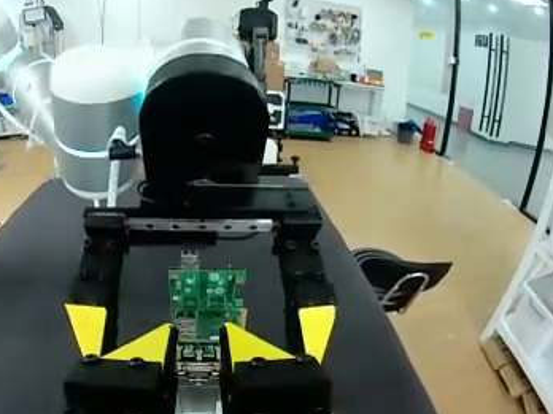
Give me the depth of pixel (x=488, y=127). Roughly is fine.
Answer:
3.5m
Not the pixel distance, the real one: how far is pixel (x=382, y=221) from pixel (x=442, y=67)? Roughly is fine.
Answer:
3.0m
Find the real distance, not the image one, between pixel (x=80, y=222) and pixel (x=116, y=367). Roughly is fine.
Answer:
0.6m
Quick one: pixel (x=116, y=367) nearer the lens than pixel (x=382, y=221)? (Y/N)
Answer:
Y
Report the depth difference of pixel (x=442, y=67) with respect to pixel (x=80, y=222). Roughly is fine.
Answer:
3.4m
